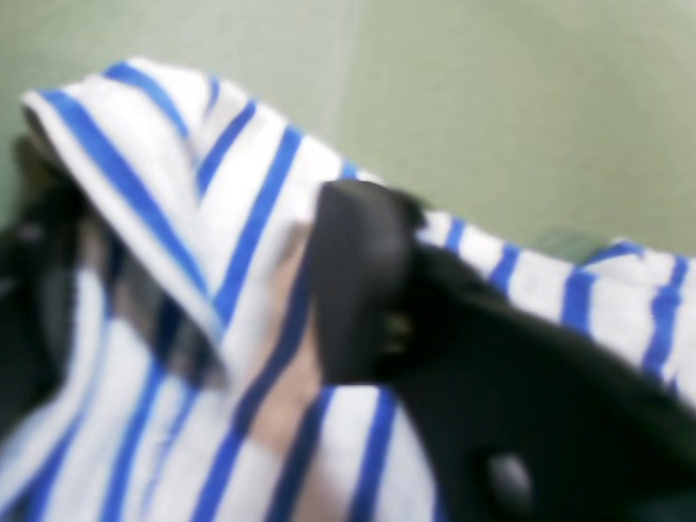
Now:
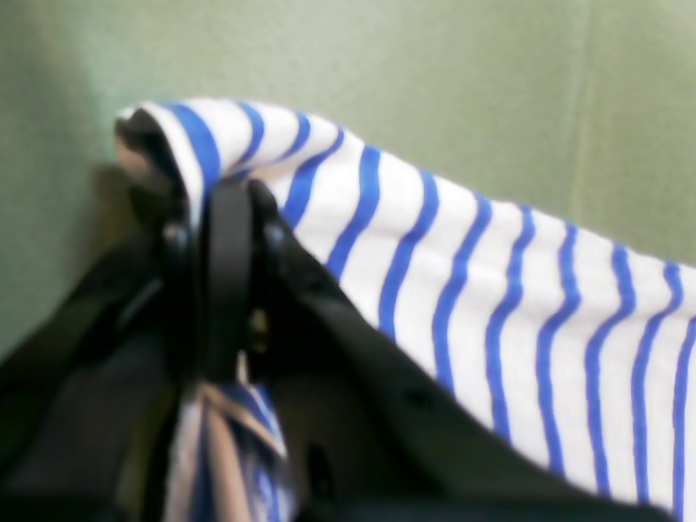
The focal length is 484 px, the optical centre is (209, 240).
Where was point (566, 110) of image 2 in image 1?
[359, 30]
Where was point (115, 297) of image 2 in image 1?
on the gripper
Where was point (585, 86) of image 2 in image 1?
[382, 4]
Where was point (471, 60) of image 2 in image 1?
out of view
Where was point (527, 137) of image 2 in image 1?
[311, 60]
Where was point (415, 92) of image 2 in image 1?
[175, 4]
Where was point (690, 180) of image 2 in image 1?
[496, 110]
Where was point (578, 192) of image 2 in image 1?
[368, 123]
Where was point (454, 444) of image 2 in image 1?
on the gripper
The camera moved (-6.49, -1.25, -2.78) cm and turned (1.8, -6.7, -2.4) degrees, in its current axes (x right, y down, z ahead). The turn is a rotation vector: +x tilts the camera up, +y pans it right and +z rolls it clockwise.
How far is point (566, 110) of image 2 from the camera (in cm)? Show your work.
Same point in image 1: (359, 30)
Lens distortion: small
Without the rotation = (359, 30) rotated by (-1.8, 6.7, 2.4) degrees = (430, 47)
Parallax in x = 430 − 566 = -136 px
Pixels from centre = 430 − 209 = 221 px
Depth = (focal length × move right − pixels from centre × move ahead) ÷ parallax = (484 × (-6.49) − 221 × (-2.78)) ÷ (-136) = (-3141.16 − (-614.38)) ÷ (-136) = -2526.78 ÷ (-136) = 18.6 cm
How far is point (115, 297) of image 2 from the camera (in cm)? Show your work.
Same point in image 1: it moves with the camera, so can't triangulate
Depth ≈ 8.2 cm
